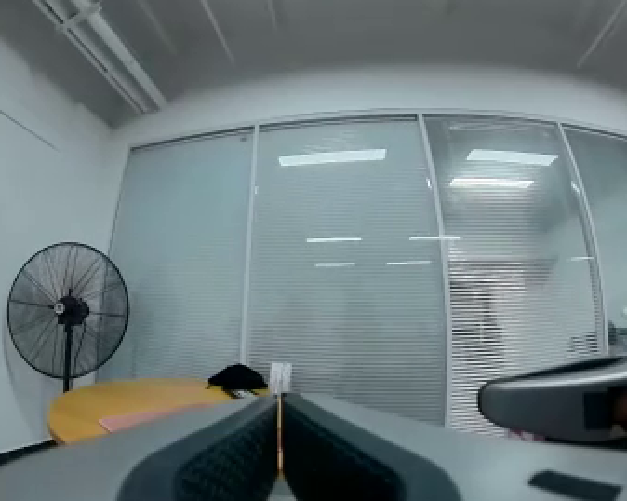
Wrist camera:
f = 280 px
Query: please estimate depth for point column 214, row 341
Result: 1.42 m from the camera.
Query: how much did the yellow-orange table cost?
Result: Can't tell the table's price from a photo.
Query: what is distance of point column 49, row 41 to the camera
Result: Around 1.14 m.
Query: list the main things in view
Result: standing fan, round table, black item, glass partition with blinds, gripper
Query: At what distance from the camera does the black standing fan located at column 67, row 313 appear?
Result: Depth: 1.13 m.
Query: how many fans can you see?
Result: just one
